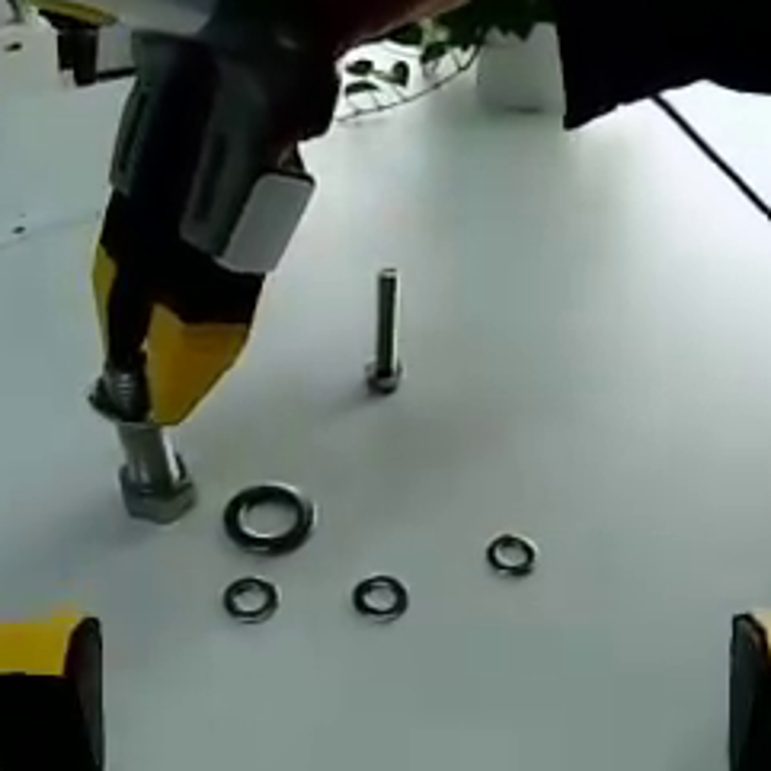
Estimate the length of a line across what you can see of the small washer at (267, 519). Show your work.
Actual size ~ 3.5 cm
Edge pixels: (225, 519), (315, 519)
Size in pixels = 315 - 225 = 90 px
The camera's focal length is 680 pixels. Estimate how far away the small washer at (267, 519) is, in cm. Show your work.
Depth = focal length * actual size / size in pixels = 680 * 3.5 / 90 = 26.4 cm
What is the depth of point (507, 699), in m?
0.189
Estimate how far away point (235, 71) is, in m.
0.171
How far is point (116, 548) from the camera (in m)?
0.231
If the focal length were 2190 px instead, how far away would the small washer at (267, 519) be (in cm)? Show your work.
Depth = focal length * actual size / size in pixels = 2190 * 3.5 / 90 = 85.2 cm
